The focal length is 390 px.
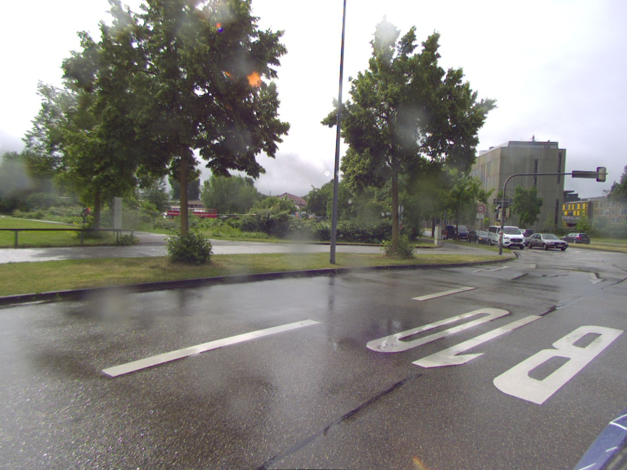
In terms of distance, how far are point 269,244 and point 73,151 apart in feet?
38.8

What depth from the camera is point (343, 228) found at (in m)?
30.2

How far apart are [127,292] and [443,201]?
4102 cm

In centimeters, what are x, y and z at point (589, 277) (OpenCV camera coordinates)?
(925, 138, 1315)

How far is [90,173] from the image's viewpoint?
10108mm

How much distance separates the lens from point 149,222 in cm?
3700

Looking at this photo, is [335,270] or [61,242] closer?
[335,270]

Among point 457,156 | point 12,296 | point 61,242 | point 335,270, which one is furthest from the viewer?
point 457,156

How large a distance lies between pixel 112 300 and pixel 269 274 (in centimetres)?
457

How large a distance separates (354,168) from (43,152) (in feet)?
44.0

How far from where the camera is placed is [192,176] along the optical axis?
13.4 m

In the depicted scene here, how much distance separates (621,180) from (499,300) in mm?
60250

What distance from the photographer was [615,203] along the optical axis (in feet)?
174

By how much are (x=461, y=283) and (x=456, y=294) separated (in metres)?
1.87

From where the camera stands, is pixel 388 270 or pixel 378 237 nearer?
pixel 388 270

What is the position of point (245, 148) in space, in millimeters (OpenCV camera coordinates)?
(-2027, -2478, 11492)

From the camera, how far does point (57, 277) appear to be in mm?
8533

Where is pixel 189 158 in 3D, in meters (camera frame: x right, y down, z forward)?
(-4.31, -2.58, 13.48)

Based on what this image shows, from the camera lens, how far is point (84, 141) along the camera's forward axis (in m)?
9.47

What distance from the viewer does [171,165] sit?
13044 millimetres

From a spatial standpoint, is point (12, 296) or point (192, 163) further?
point (192, 163)

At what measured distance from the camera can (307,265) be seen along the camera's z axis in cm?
1293

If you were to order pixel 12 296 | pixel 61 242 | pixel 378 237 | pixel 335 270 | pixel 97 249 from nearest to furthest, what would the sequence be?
pixel 12 296 < pixel 335 270 < pixel 97 249 < pixel 61 242 < pixel 378 237
